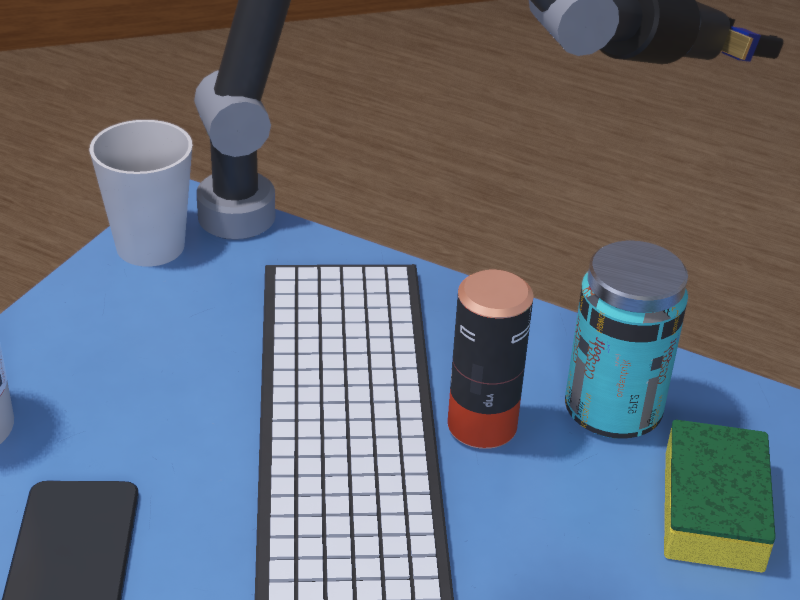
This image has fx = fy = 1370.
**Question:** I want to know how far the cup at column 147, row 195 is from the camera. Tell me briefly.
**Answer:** Maybe 44.4 inches.

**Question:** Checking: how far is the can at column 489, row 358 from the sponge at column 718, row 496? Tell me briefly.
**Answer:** Just about 7.2 inches.

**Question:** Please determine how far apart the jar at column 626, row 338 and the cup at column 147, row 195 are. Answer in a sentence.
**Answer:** I get 16.4 inches.

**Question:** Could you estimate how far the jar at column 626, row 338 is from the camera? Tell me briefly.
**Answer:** About 38.2 inches from the camera.

